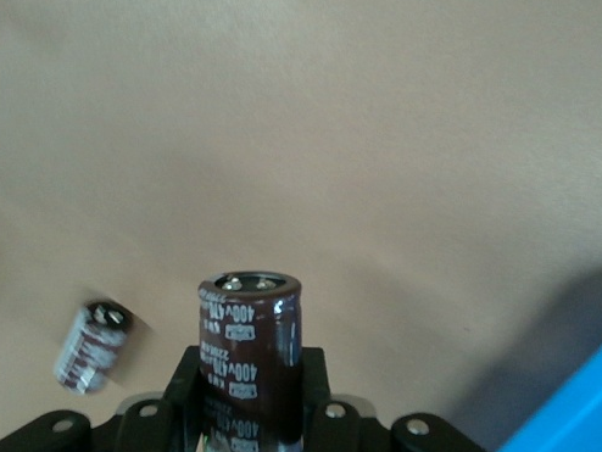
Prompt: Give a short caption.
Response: Gripper with one capacitor, another lying nearby

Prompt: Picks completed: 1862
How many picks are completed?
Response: 1862 picks

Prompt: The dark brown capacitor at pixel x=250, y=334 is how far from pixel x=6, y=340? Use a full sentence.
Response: Measured point to point, pixel x=6, y=340 and the dark brown capacitor at pixel x=250, y=334 are 0.25 m apart.

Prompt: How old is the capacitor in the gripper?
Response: I can't tell its age from the photo.

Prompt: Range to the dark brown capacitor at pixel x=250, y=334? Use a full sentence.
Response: Judging by eye, the dark brown capacitor at pixel x=250, y=334 is 0.13 m from the camera.

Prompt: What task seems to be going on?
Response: A gripper seems to be picking up or moving cylindrical capacitors.

